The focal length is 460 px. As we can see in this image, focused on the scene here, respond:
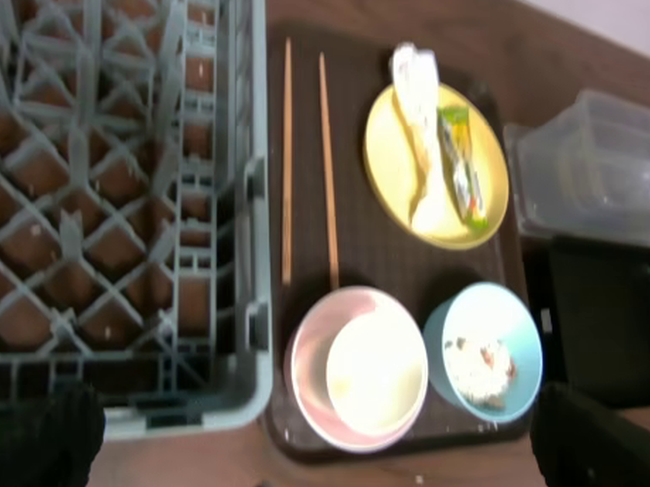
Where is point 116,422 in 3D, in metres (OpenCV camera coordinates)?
(-0.105, 0.090, 0.226)

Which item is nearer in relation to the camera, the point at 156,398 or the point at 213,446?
the point at 156,398

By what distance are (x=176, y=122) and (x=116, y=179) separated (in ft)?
0.22

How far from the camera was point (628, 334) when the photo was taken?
1.910 feet

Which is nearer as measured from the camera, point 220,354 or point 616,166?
point 220,354

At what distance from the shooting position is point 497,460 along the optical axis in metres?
0.45

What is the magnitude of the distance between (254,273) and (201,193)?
0.372 feet

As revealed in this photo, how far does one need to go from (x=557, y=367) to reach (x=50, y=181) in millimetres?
487

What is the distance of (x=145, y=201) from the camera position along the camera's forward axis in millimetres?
343

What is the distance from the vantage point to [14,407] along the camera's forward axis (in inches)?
10.68

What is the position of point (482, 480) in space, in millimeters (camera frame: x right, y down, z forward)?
(148, 224, 435)

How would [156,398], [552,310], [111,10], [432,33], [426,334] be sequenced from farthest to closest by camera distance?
[432,33], [552,310], [426,334], [111,10], [156,398]

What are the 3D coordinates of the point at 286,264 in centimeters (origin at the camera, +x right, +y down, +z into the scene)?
(-3.3, 1.7, 39.1)

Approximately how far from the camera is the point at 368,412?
36.3cm

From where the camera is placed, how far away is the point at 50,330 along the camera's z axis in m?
0.29

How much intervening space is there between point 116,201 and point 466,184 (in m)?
0.35

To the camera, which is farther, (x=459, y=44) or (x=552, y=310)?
(x=459, y=44)

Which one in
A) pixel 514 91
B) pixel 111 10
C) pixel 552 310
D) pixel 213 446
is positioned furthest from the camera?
pixel 514 91

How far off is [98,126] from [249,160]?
0.426 ft

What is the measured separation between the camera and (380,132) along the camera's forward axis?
0.47 metres

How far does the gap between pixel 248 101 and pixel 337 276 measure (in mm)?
172

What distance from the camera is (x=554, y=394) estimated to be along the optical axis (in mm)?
88

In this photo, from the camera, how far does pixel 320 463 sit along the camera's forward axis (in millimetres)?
365
